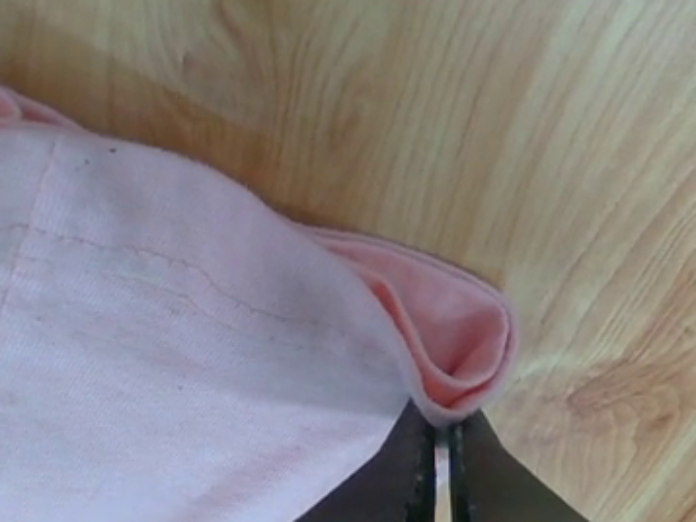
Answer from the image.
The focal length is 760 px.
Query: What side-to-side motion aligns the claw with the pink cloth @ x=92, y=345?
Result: Left: 6.3 centimeters
